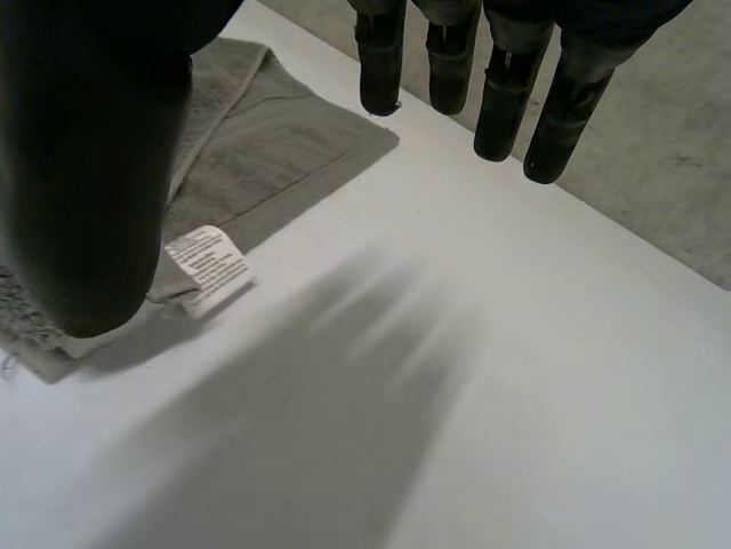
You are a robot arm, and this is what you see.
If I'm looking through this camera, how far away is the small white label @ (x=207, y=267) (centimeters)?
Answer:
Looks like 20.7 centimeters.
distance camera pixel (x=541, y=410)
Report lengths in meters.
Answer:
Around 0.246 meters.
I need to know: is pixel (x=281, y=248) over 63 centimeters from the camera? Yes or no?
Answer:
No
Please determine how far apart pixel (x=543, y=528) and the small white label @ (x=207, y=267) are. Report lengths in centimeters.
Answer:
Roughly 18.7 centimeters in a straight line.
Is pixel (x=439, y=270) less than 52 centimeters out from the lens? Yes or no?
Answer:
Yes
